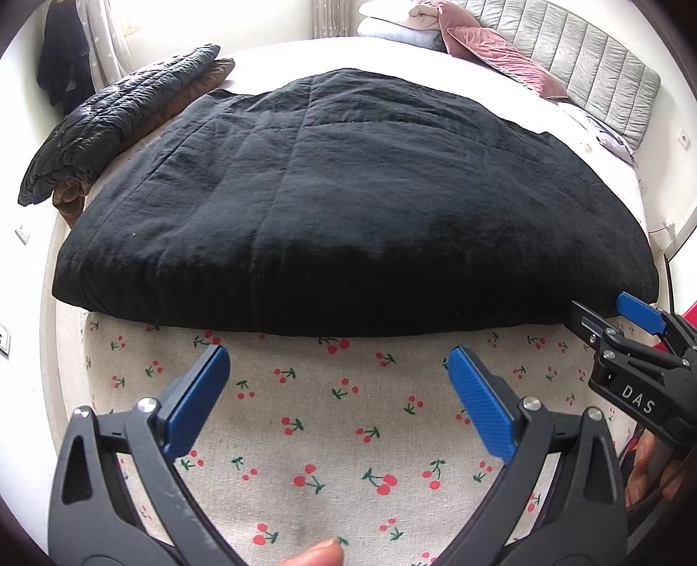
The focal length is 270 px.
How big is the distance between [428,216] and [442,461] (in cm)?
14.2

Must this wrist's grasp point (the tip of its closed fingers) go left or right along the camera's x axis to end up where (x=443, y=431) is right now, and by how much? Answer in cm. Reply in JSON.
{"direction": "right", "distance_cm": 6.0}

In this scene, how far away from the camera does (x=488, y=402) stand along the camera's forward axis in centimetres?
7.0

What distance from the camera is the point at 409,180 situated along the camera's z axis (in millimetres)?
159

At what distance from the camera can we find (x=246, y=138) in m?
0.205

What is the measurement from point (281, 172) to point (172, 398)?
14.9 centimetres

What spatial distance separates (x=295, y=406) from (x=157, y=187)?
177mm

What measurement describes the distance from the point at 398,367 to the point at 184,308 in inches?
5.27

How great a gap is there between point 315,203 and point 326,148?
6.7cm

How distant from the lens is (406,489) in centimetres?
10.4

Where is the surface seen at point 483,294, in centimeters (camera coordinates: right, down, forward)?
(8.4, 1.2, 13.9)

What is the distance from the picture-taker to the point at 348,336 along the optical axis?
6.03 inches

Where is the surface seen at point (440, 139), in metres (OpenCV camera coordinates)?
(0.087, -0.116, 0.196)

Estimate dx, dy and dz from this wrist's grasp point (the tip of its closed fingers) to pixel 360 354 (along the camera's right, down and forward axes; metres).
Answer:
(0.012, 0.014, 0.025)

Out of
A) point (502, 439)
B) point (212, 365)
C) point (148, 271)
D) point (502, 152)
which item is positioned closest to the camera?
point (502, 439)

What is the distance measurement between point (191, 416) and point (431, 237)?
0.445ft

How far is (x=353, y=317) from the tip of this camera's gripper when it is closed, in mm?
17

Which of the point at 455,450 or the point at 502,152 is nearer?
the point at 455,450

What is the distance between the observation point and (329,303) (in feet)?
0.445

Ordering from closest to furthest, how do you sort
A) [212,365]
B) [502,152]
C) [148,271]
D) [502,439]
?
1. [502,439]
2. [212,365]
3. [148,271]
4. [502,152]

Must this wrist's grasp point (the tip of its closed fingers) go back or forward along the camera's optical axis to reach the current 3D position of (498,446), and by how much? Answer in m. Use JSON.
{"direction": "back", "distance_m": 0.073}

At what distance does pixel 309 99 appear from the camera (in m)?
0.244

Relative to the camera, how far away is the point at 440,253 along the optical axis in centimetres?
13.3

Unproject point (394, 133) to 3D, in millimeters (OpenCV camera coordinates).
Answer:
(45, -117, 196)

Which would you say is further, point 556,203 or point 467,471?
point 556,203

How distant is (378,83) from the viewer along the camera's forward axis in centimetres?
24.4
